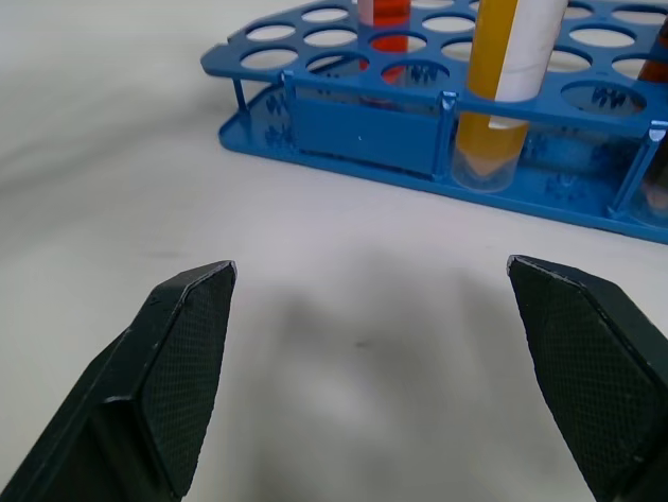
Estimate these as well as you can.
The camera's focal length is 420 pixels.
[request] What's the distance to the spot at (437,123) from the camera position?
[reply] Around 171 mm
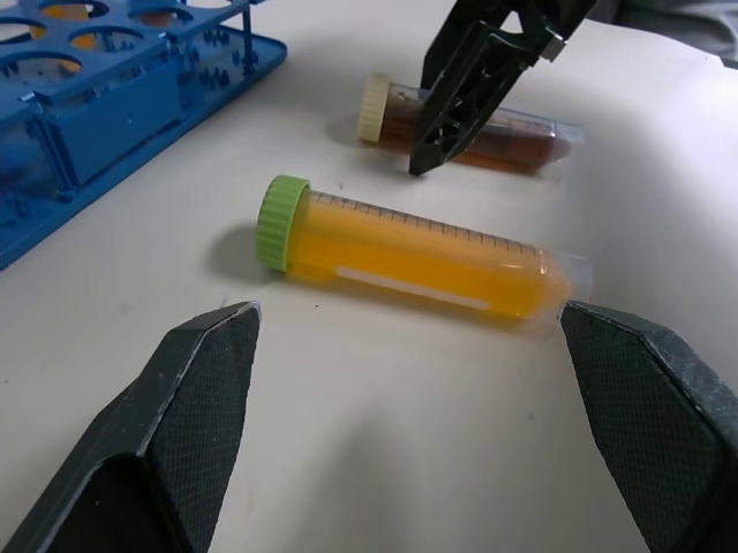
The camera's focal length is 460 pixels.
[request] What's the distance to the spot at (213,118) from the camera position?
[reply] Around 240 mm
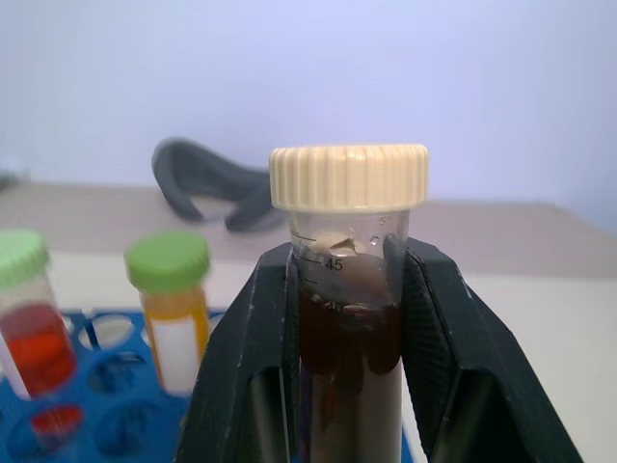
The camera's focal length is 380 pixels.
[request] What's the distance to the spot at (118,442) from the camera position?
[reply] Around 161 mm
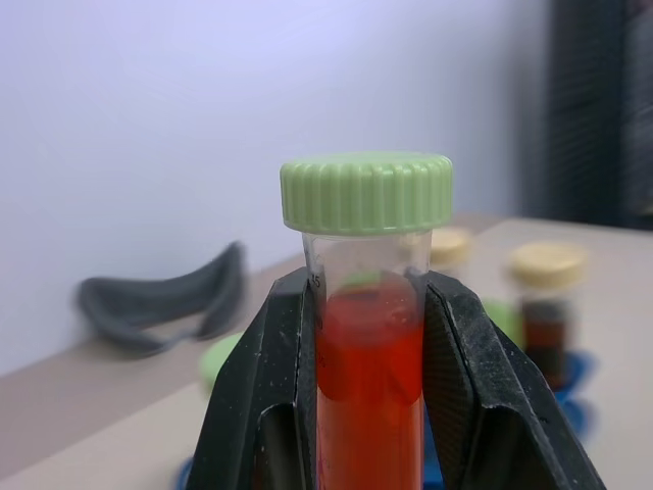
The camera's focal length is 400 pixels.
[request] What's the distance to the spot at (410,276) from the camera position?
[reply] Around 76 mm
